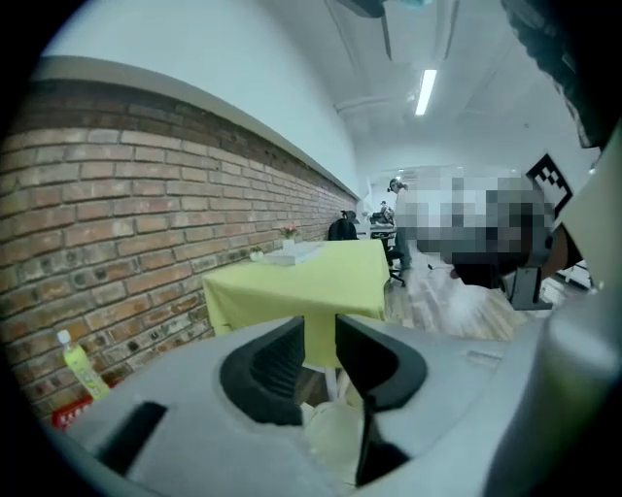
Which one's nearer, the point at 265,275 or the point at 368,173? The point at 265,275
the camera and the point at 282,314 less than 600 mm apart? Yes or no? Yes
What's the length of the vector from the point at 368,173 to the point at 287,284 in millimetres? 3866 mm
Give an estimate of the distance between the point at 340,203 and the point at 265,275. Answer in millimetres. 2139 mm
